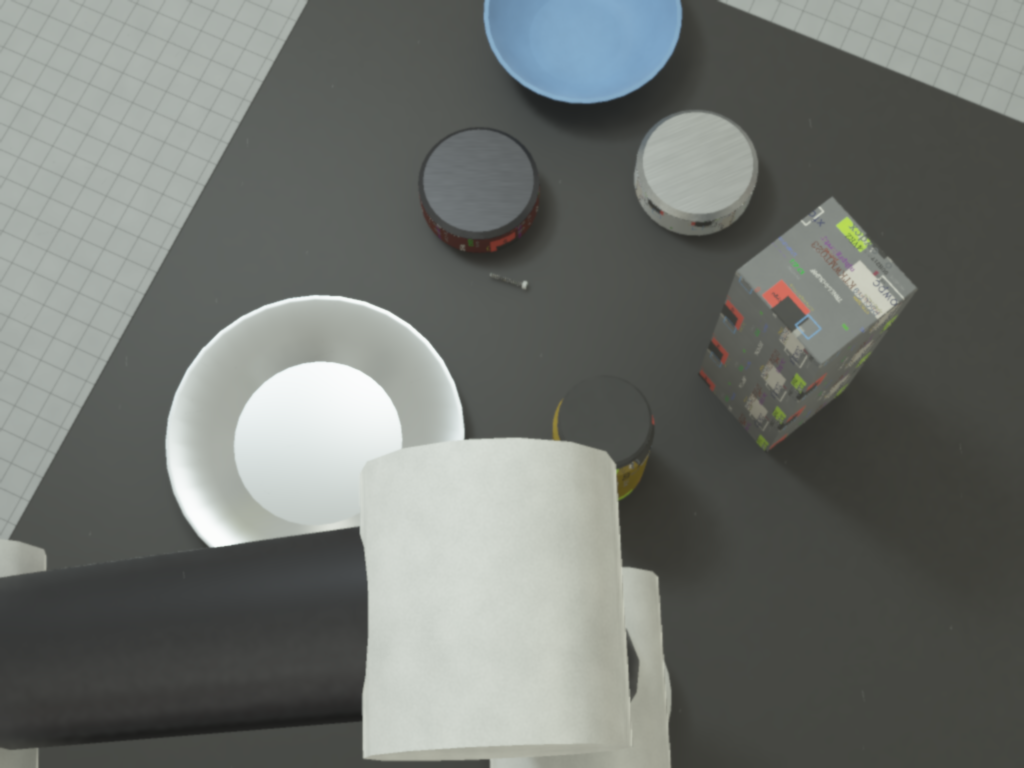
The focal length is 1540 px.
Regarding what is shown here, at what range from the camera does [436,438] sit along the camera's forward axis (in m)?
1.048

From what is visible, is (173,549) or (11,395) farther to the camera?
(11,395)

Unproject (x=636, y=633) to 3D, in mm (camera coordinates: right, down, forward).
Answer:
(67, 134, 827)

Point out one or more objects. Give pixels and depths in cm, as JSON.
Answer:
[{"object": "plate", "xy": [300, 417], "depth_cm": 106.3}, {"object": "can", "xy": [695, 172], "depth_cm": 107.7}]

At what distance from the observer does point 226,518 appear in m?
1.035

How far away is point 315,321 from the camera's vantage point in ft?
3.515

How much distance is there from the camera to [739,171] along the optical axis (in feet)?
3.532

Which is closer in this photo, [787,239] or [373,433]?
[787,239]

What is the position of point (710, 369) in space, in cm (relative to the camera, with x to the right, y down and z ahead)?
(13.4, -1.0, 103.9)

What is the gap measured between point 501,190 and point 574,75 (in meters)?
0.121

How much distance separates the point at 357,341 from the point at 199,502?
6.05 inches

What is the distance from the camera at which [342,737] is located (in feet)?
3.304

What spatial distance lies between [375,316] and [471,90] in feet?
0.633

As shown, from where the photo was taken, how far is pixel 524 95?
1.133 meters

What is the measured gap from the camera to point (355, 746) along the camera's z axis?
1006 mm

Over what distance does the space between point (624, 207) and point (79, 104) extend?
3.229ft

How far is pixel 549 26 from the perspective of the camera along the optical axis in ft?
3.753

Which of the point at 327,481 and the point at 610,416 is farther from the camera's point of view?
the point at 327,481
